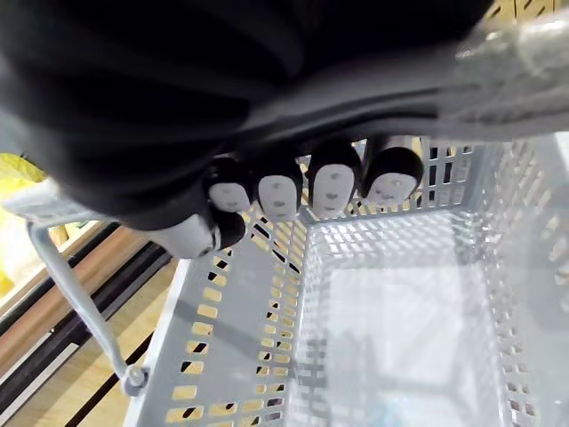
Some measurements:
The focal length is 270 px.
[request] Assess if the point at (532, 170) is at a larger distance from the camera than the point at (147, 184).
[reply] Yes
[request] how far is it the point at (275, 186) to the point at (311, 137)
(Unit: metres)
[reply] About 0.018 metres, straight-line.
[request] Depth of the point at (285, 288) from the viewer? (Unit: metres)
[reply] Maybe 0.331 metres.
[request] Check whether the point at (488, 262) lies at a greater depth than the point at (275, 186).
[reply] Yes
[request] The point at (285, 288) and the point at (488, 262): distance? (Unit: metres)
[reply] 0.216 metres
[request] Could you estimate how far the point at (298, 250) is from the camera? (Unit: metres)
[reply] Roughly 0.370 metres from the viewpoint.
[request] Looking at this photo, what's the depth of the point at (311, 137)? (Unit: metres)
[reply] 0.077 metres from the camera.
